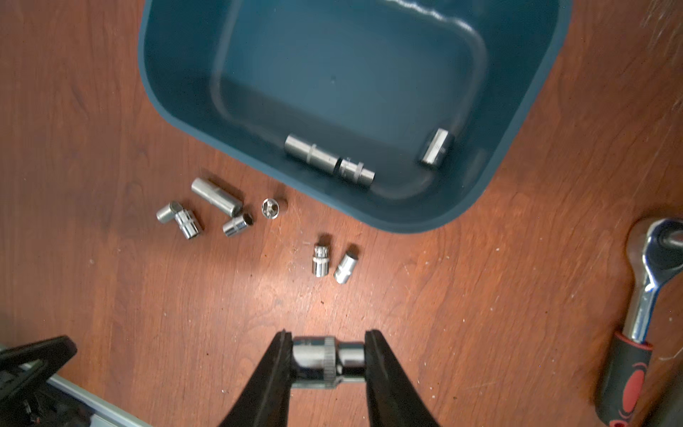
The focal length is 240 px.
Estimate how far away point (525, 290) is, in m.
0.195
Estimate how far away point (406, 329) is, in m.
0.218
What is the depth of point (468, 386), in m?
0.213
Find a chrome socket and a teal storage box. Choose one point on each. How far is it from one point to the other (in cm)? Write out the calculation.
Chrome socket: pixel (313, 360), depth ~ 8.3 cm
Teal storage box: pixel (178, 74), depth ~ 19.6 cm
Gap across the image ~ 19.5 cm
Depth gap = 19.6 - 8.3 = 11.3 cm
Straight-line distance = sqrt(gap across the image**2 + depth gap**2) = sqrt(19.5**2 + 11.3**2) = 22.5 cm
